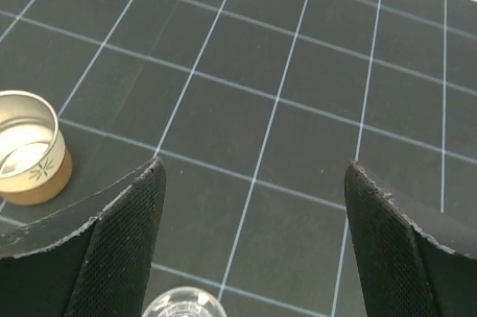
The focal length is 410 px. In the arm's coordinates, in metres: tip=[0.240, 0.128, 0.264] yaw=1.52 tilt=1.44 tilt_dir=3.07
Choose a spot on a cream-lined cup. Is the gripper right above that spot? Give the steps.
Cream-lined cup: pixel (5, 138)
Where the gripper would land: (216, 293)
Error right in the image ≈ -0.199 m
Error up in the image ≈ 0.118 m
Image right, in the arm's axes = (cos(yaw), sin(yaw)) = (cos(1.52), sin(1.52)) = (0.051, 0.999)
Image up, in the arm's axes = (-sin(yaw), cos(yaw)) = (-0.999, 0.051)
Move = error right × image right + error up × image up = -0.199 × (0.051, 0.999) + 0.118 × (-0.999, 0.051) = (-0.128, -0.193) m
Goal = tip + move = (0.240, 0.128) + (-0.128, -0.193) = (0.112, -0.065) m
Length of the move = √((-0.128)² + (-0.193)²) = 0.232 m
Lined up (within 0.02 m)? 0.232 ≥ 0.02, so no
